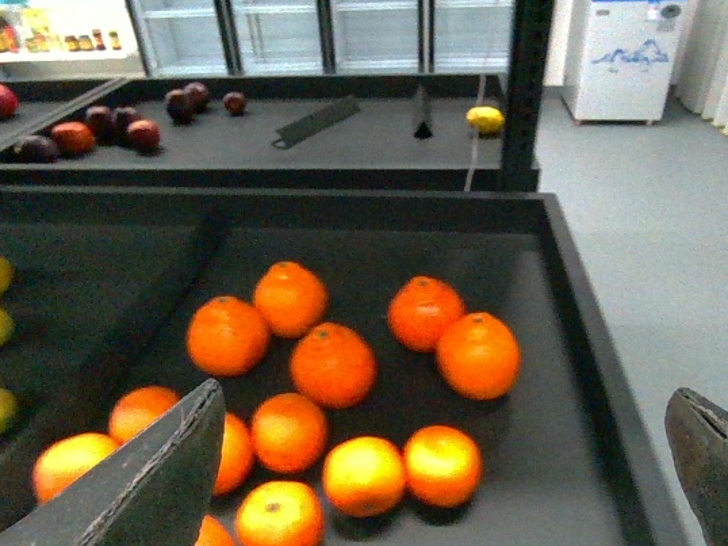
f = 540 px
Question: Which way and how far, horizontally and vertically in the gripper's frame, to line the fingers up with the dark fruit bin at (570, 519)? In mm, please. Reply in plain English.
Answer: The alignment correction needed for the dark fruit bin at (570, 519) in the gripper's frame is 140 mm right and 346 mm down.

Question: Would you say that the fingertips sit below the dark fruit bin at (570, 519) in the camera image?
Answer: No.

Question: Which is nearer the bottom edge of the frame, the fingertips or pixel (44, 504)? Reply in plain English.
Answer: Pixel (44, 504) is closer to the bottom edge than the fingertips.

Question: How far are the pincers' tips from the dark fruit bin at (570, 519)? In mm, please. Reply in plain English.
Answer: The gap between the jaw tips and the dark fruit bin at (570, 519) is about 438 mm.

